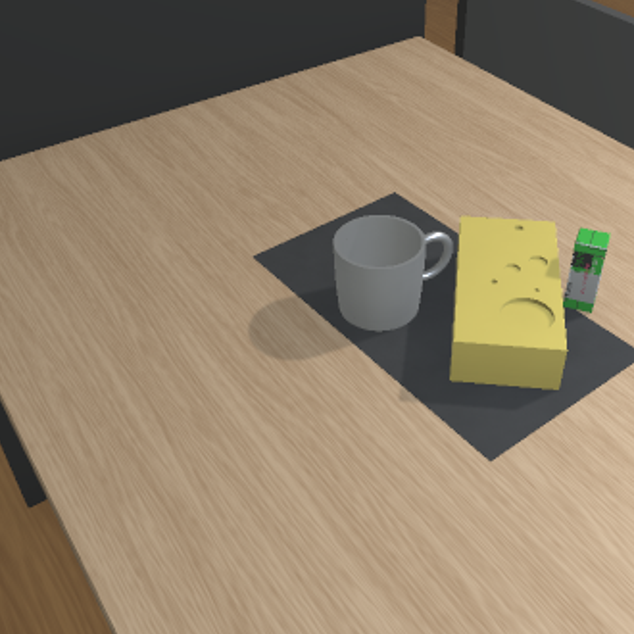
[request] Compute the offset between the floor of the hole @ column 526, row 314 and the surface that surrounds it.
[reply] approx. 0.2 inches
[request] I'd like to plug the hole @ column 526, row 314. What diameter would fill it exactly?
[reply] approx. 2.1 inches
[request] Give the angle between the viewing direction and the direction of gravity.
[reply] approx. 49 degrees
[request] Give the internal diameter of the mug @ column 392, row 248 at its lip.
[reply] approx. 3.5 inches
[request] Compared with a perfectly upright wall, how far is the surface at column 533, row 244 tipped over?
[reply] approx. 90 degrees
